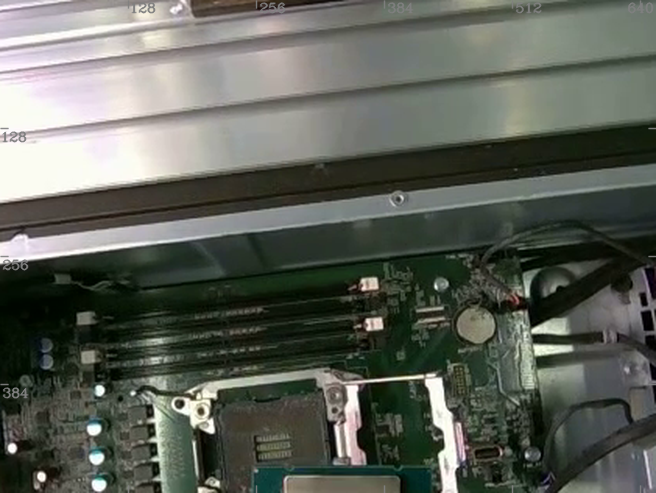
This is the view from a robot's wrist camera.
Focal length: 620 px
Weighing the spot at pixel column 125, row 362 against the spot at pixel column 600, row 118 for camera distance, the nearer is the spot at pixel column 125, row 362.
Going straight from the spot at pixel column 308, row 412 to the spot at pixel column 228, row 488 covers 57 mm.
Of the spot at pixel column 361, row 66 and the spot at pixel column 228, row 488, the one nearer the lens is the spot at pixel column 228, row 488.
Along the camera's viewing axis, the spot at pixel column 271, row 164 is 373 mm out.
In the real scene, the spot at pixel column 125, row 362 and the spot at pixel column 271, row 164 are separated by 143 mm, point to point.
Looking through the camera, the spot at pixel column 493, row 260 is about 334 mm away.
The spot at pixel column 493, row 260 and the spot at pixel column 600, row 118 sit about 117 mm from each other.
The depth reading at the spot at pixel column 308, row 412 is 317 mm.
